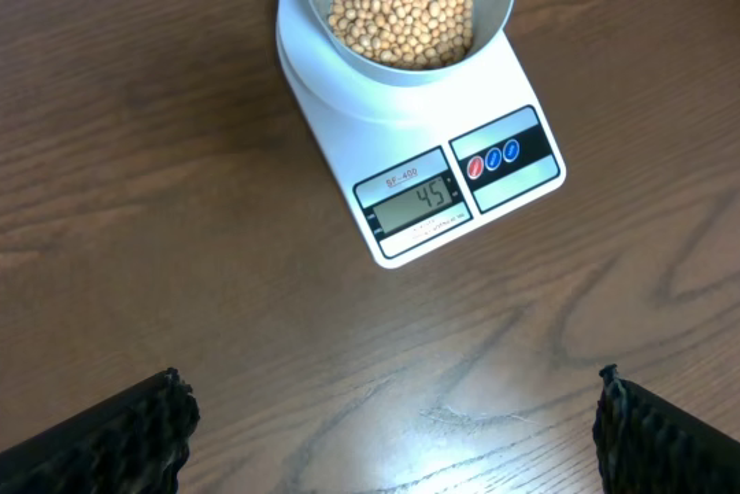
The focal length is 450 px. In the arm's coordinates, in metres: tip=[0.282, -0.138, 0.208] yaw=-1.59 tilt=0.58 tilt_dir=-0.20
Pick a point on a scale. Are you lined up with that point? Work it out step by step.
Scale: pixel (440, 148)
Where the gripper would land: (363, 330)
Error right in the picture ≈ 0.050 m
Error up in the picture ≈ 0.123 m
Picture right, in the arm's axes = (cos(yaw), sin(yaw)) = (cos(-1.59), sin(-1.59)) = (-0.019, -1.000)
Picture up, in the arm's axes = (-sin(yaw), cos(yaw)) = (1.000, -0.019)
Move = error right · picture right + error up · picture up = 0.050 · (-0.019, -1.000) + 0.123 · (1.000, -0.019) = (0.122, -0.052) m
Target = tip + move = (0.282, -0.138) + (0.122, -0.052) = (0.404, -0.190) m
Length of the move = √(0.122² + (-0.052)²) = 0.133 m
Lined up (within 0.02 m)? 0.133 ≥ 0.02, so no
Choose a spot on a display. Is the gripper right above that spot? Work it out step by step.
Display: pixel (421, 199)
Where the gripper would land: (363, 330)
Error right in the picture ≈ 0.037 m
Error up in the picture ≈ 0.089 m
Picture right, in the arm's axes = (cos(yaw), sin(yaw)) = (cos(-1.59), sin(-1.59)) = (-0.019, -1.000)
Picture up, in the arm's axes = (-sin(yaw), cos(yaw)) = (1.000, -0.019)
Move = error right · picture right + error up · picture up = 0.037 · (-0.019, -1.000) + 0.089 · (1.000, -0.019) = (0.088, -0.039) m
Target = tip + move = (0.282, -0.138) + (0.088, -0.039) = (0.370, -0.177) m
Length of the move = √(0.088² + (-0.039)²) = 0.096 m
Lined up (within 0.02 m)? 0.096 ≥ 0.02, so no
